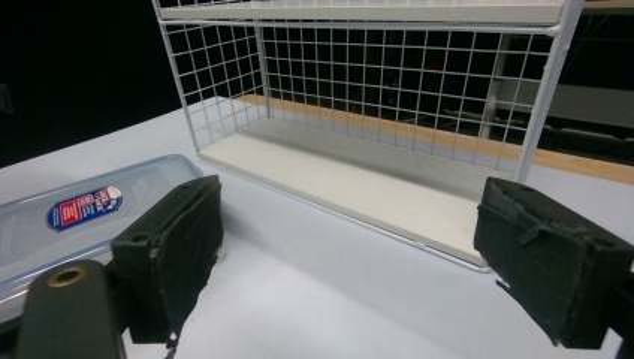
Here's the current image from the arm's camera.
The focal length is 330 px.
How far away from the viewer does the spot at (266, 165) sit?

It's about 43.1 cm away.

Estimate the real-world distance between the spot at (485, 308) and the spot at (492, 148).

About 26.7 cm apart.

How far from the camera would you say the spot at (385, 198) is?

Approximately 35.1 cm.

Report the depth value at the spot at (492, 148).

About 44.1 cm from the camera.

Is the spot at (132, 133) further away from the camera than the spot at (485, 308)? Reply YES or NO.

YES

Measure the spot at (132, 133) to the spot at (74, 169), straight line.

roughly 12.8 cm

